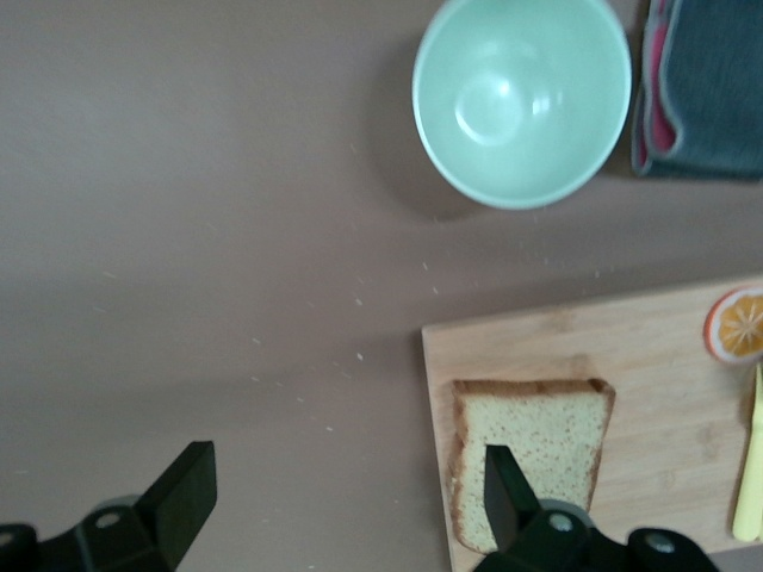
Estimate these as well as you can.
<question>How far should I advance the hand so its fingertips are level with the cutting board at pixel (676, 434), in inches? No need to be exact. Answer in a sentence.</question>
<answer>To be level with the cutting board at pixel (676, 434), the gripper must still advance 7 in.</answer>
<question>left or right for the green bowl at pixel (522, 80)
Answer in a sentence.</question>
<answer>In the photo, the green bowl at pixel (522, 80) is found to the right of the gripper.</answer>
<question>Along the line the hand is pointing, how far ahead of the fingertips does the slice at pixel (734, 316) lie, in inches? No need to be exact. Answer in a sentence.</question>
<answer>For the fingertips to be even with the slice at pixel (734, 316), the arm must advance 7 in.</answer>
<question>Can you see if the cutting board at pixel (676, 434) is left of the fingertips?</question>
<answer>No.</answer>
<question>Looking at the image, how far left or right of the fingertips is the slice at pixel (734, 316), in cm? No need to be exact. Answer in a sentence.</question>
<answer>The left/right displacement of the slice at pixel (734, 316) relative to the tool tip is 26 cm to the right.</answer>
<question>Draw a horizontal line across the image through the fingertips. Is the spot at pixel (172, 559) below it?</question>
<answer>Yes.</answer>
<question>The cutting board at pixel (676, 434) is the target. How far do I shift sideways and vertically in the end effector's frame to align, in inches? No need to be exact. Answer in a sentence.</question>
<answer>The in-plane displacement from the gripper axis to the cutting board at pixel (676, 434) amounts to 9 in to the right and 3 in down.</answer>
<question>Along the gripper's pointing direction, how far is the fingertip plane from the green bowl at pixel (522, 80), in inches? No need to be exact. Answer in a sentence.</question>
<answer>Depth-wise, along the approach, the green bowl at pixel (522, 80) lies in front of the fingers by 5 in.</answer>
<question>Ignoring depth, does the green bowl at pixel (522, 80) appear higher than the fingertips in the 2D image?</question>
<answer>Yes.</answer>
